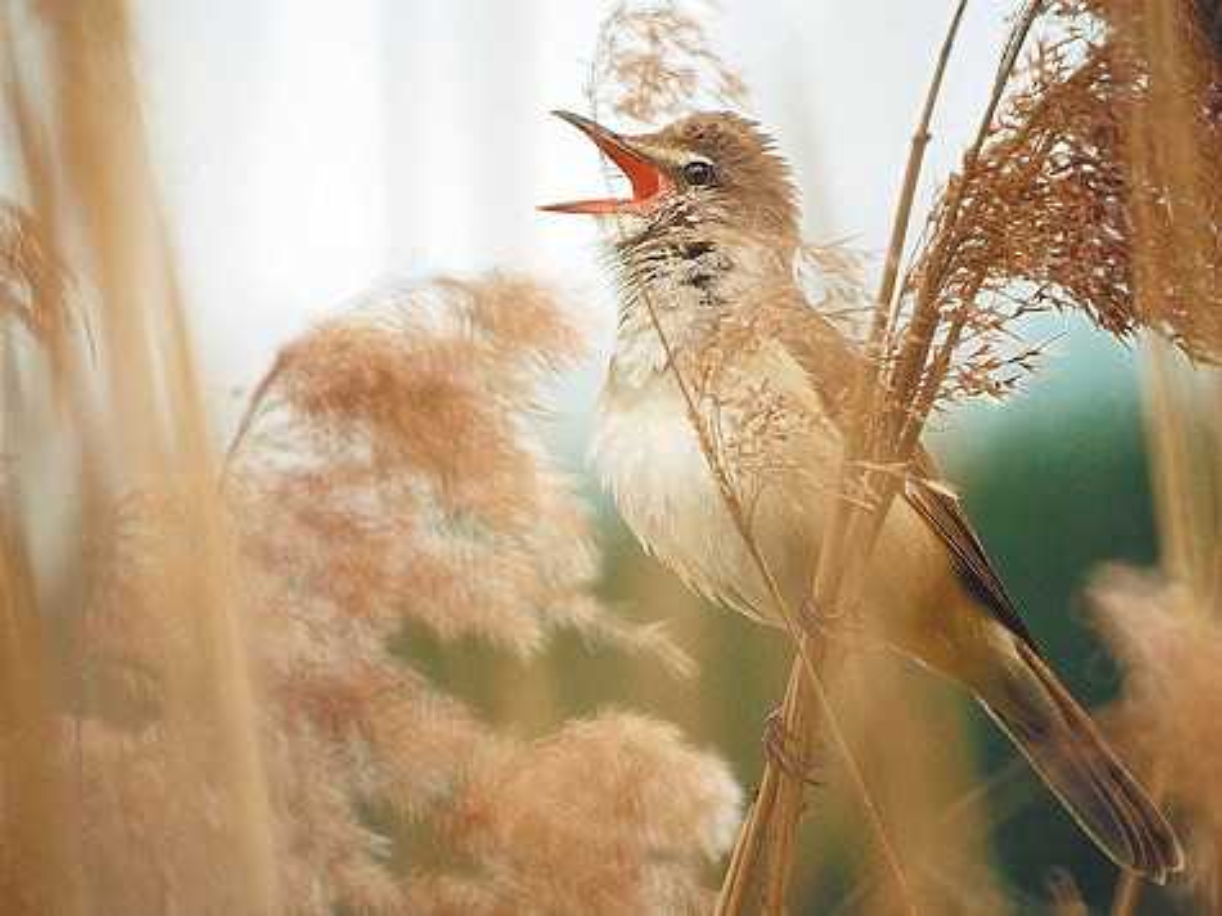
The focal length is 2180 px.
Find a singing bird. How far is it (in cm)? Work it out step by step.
Pixel: (791, 451)
Opposite edges: (559, 111), (1153, 876)
Span in pixels = sqrt((1153 - 559)^2 + (876 - 111)^2) = 969 px
Real span ≈ 18.0 cm
Distance = focal length * real span / span in pixels = 2180 * 18.0 / 969 = 40.5 cm
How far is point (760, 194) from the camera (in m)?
0.415
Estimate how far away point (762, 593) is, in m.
0.401
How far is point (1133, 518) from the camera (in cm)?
40.5
